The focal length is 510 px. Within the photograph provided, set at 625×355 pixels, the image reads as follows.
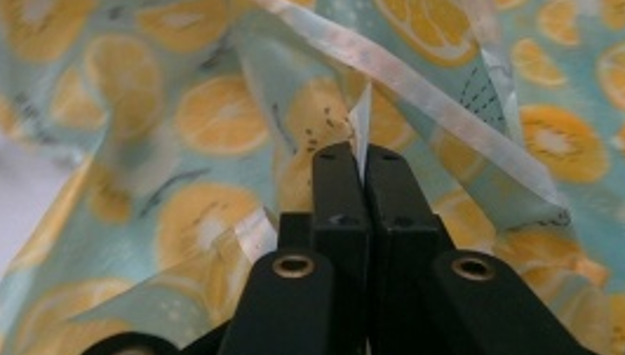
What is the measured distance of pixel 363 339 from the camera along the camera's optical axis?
0.08m

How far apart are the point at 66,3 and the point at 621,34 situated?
0.21 meters

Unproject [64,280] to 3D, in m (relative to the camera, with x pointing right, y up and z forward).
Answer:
(-0.087, -0.036, 0.180)

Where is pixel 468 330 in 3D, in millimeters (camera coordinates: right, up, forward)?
(18, -17, 60)

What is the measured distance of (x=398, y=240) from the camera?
0.246 feet

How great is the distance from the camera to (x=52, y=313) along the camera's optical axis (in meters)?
0.17

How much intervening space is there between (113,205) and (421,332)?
0.490ft

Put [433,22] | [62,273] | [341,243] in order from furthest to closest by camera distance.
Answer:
[62,273]
[433,22]
[341,243]

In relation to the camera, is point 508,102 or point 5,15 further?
point 5,15

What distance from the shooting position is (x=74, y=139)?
21.0cm

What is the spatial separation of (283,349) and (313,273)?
0.047 ft

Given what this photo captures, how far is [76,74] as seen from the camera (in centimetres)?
19.9

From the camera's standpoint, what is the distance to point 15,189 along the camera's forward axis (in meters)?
0.22

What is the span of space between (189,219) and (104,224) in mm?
32

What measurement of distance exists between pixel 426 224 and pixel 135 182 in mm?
151

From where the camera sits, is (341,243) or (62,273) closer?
(341,243)

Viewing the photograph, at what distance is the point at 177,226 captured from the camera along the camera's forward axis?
18.9cm

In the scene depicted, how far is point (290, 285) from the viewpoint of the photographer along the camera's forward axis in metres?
0.07

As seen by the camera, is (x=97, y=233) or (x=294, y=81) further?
(x=97, y=233)

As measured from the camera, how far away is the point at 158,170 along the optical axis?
0.659 feet

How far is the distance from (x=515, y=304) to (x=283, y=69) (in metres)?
0.10

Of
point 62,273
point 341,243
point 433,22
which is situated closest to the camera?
point 341,243

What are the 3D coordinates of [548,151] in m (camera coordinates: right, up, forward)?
(0.078, 0.009, 0.169)
